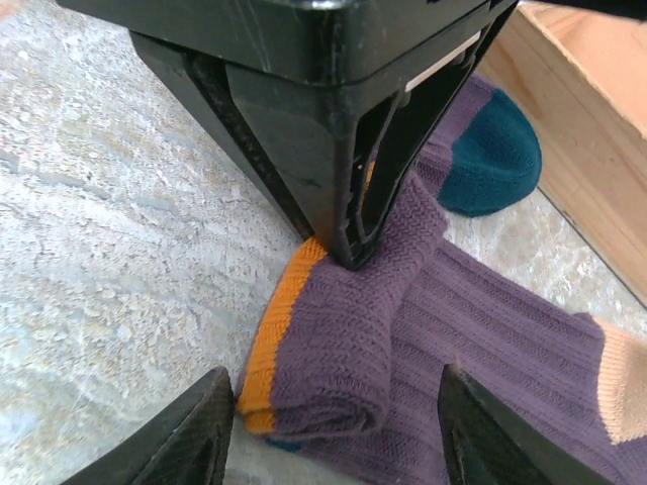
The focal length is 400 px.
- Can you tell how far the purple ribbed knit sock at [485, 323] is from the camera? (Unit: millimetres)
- 145 mm or so.
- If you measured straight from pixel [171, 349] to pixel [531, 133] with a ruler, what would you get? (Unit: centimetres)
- ~16.3 cm
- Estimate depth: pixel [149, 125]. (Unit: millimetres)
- Maybe 139 mm.
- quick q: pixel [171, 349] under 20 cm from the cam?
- Yes.
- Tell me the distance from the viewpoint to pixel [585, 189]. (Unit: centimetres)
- Roughly 18.4 cm from the viewpoint.
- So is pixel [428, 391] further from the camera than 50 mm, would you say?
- Yes.
